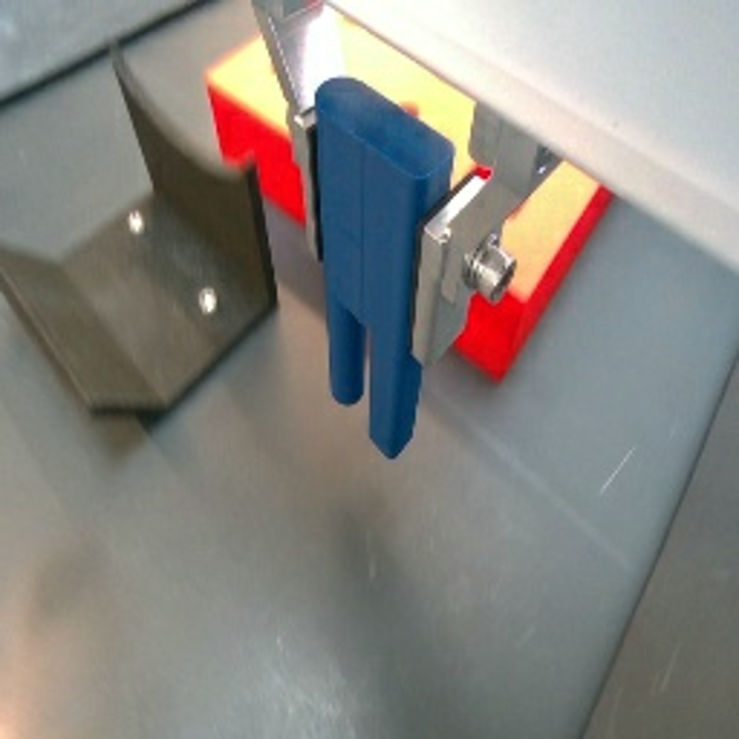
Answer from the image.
Of the pair the spot at pixel [720, 697] and the spot at pixel [191, 27], the one farther out is the spot at pixel [191, 27].
Measured in 3D, the distance from the spot at pixel [246, 318] to the spot at pixel [567, 108] is 20.7 centimetres.
Of the spot at pixel [567, 108] and the spot at pixel [246, 318], the more distant from the viewpoint is the spot at pixel [246, 318].
In camera coordinates, the spot at pixel [622, 627] has a depth of 18.5 centimetres.
Going straight from the spot at pixel [191, 27] to the spot at pixel [622, 627] covers 48.2 centimetres.
Straight-line distance, the spot at pixel [324, 324] to the spot at pixel [544, 298]: 12.0 centimetres.
